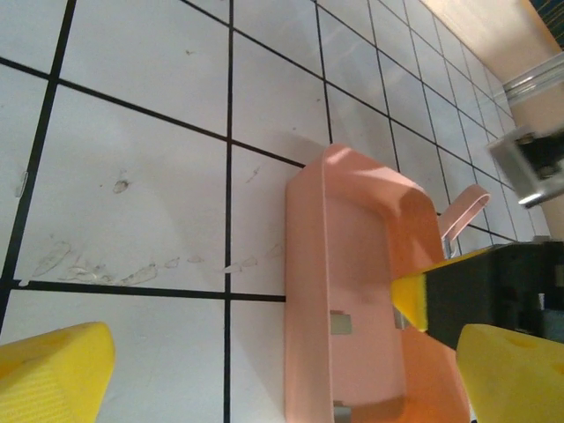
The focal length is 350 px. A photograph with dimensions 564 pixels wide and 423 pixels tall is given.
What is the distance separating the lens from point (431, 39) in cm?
55.9

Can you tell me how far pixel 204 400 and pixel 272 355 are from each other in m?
0.046

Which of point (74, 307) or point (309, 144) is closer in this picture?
point (74, 307)

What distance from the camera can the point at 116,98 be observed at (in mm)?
188

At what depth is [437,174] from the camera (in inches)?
16.37

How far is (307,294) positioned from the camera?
19.6cm

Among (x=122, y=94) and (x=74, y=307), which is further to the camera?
(x=122, y=94)

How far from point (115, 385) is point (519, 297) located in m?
0.187

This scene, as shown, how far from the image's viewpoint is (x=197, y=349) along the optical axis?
0.175 meters

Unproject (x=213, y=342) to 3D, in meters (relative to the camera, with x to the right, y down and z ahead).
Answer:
(-0.035, 0.067, 0.181)

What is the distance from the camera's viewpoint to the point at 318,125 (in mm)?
295

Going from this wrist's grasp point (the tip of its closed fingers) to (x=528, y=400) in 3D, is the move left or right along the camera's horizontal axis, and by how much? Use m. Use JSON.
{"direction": "right", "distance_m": 0.048}

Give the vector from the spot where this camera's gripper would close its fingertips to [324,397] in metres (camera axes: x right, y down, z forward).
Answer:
(0.020, 0.054, 0.073)

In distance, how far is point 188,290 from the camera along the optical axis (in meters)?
0.181

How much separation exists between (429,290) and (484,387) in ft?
0.403

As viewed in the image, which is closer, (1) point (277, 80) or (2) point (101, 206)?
(2) point (101, 206)

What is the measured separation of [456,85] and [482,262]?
0.490 m

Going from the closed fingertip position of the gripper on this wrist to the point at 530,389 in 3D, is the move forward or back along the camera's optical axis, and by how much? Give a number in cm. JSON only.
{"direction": "back", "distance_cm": 2.5}

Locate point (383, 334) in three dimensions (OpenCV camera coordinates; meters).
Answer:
(0.078, 0.092, 0.263)

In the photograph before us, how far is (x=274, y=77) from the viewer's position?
278 mm

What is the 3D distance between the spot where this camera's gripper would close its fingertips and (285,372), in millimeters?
122

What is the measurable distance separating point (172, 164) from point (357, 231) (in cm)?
15.6

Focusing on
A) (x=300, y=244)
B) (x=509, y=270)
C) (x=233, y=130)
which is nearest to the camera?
(x=509, y=270)

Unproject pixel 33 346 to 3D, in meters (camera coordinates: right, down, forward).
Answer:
(-0.054, 0.029, 0.076)

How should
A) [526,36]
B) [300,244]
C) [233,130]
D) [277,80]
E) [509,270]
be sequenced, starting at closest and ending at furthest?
[509,270] → [300,244] → [233,130] → [277,80] → [526,36]

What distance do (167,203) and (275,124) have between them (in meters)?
0.111

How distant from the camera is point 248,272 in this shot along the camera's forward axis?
208mm
